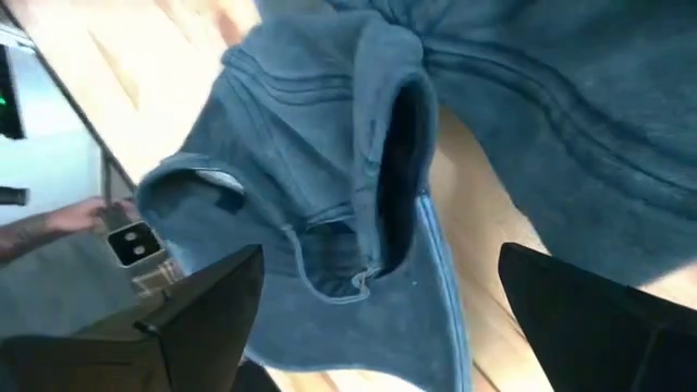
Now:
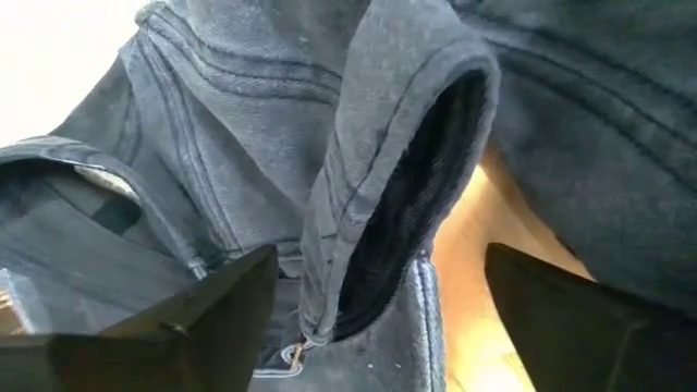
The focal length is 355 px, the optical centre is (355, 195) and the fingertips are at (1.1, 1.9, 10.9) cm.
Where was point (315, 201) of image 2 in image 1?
[354, 170]
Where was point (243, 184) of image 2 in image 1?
[311, 166]
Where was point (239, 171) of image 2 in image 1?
[306, 157]
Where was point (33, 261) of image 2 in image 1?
[188, 238]
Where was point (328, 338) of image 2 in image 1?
[379, 262]
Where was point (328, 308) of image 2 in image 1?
[373, 239]
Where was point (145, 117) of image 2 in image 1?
[237, 129]
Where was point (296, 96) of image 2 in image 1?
[334, 98]
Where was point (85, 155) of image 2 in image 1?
[205, 162]
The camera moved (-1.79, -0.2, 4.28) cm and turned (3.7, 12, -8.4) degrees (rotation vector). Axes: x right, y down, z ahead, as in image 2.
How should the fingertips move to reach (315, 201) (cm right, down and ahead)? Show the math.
Match in image 1: (354, 170)
Lens distortion: small
Corrected for the turn = (354, 170) rotated by (-3.7, -12, 8.4) degrees = (281, 187)
Shift in x = 281 - 315 = -34 px
Pixels from centre = 281 - 355 = -74 px
Depth = (focal length * move right - pixels from centre * move ahead) / shift = (355 * (-1.79) - (-74) * 4.28) / (-34) = (-635.45 - (-316.72)) / (-34) = -318.73 / (-34) = 9.4 cm
Right of the camera = (x - centre x) * depth / focal length = (315 - 355) * 9.4 / 355 = -1.1 cm
Down from the camera = (y - centre y) * depth / focal length = (201 - 195) * 9.4 / 355 = 0.2 cm
Offset = (right, down, depth) - fingertips = (-1.1, 0.2, 9.4) - (1.1, 1.9, 10.9) = (-2.2, -1.7, -1.5) cm
Would closing now pinch that exact spot? no
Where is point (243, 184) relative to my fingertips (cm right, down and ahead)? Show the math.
Match in image 1: (311, 166)
Lens distortion: small
Corrected for the turn = (311, 166) rotated by (-3.7, -12, 8.4) degrees = (236, 176)
Shift in y = 176 - 184 = -8 px, too small to triangulate
Estimated depth ~ 13.7 cm
Right of the camera = (x - centre x) * depth / focal length = (243 - 355) * 13.7 / 355 = -4.3 cm
Down from the camera = (y - centre y) * depth / focal length = (184 - 195) * 13.7 / 355 = -0.4 cm
Offset = (right, down, depth) - fingertips = (-4.3, -0.4, 13.7) - (1.1, 1.9, 10.9) = (-5.4, -2.3, 2.8) cm
Would closing now pinch that exact spot? no
